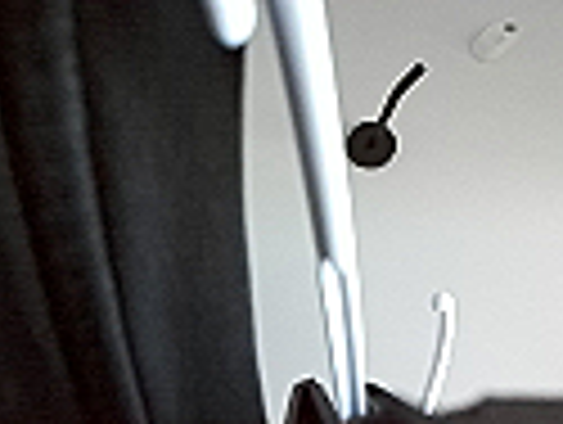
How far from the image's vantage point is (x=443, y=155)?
0.379m

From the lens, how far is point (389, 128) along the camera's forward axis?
0.379 m

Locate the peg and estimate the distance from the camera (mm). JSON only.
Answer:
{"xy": [376, 142], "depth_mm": 375}

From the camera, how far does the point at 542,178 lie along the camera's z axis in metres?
0.384

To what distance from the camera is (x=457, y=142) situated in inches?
14.92

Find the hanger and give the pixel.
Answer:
(317, 169)

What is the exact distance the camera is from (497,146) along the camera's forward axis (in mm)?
381

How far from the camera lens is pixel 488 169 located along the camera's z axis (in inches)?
14.95

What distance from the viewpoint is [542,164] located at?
1.264 ft

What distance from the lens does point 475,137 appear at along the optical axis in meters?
0.380

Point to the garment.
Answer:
[47,227]

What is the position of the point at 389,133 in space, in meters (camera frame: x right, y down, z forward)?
(0.097, -0.071, 0.376)
